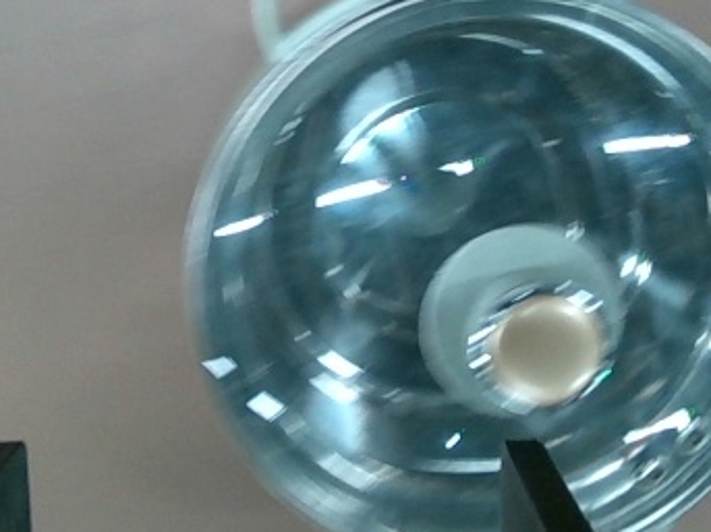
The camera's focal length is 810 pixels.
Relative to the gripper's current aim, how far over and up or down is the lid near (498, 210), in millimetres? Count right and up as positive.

(+100, +14)

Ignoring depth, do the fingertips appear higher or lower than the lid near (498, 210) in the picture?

lower

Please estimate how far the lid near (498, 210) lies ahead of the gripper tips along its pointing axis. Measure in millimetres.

240

